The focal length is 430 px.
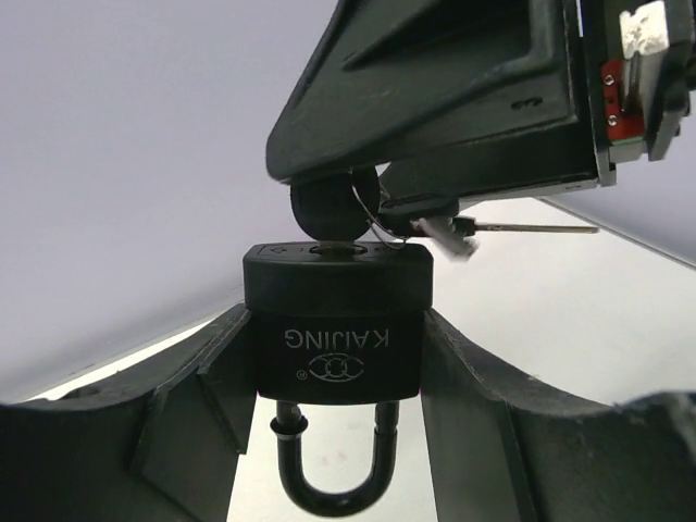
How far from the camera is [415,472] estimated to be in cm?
35.9

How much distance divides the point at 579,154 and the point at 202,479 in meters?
0.136

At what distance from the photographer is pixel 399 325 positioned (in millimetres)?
121

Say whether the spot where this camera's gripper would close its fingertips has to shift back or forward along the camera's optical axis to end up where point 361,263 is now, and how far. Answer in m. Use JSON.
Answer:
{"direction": "back", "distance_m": 0.033}

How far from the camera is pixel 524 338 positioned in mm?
458

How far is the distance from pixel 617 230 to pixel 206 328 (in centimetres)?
65.6

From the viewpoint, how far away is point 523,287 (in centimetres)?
52.3

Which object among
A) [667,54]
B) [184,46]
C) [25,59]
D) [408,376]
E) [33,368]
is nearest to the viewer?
[667,54]

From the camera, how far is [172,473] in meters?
0.076

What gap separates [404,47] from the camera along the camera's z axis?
3.71 inches

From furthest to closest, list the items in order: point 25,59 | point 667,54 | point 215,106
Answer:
point 215,106, point 25,59, point 667,54

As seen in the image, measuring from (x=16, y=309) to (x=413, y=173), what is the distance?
1.652 ft

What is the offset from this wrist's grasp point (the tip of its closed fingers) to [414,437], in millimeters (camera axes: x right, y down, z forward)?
(61, 140, 236)

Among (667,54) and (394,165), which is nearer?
(667,54)

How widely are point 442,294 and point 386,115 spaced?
455mm

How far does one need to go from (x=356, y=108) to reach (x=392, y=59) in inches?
0.53

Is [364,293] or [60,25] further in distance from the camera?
[60,25]

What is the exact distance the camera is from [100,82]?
405 millimetres

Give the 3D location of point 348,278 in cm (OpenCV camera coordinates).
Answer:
(-0.1, 0.4, 11.5)

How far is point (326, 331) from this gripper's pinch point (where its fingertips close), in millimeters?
32

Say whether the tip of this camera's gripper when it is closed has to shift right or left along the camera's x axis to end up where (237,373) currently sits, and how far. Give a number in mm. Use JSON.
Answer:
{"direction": "left", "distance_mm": 27}

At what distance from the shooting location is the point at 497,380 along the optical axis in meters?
0.082

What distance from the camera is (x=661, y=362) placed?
412 millimetres

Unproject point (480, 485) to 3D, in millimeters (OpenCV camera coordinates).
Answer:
(22, 38, 73)

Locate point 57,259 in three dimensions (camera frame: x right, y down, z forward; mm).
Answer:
(-323, -6, 460)

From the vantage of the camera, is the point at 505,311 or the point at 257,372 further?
the point at 505,311

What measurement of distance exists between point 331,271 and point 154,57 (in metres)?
0.413
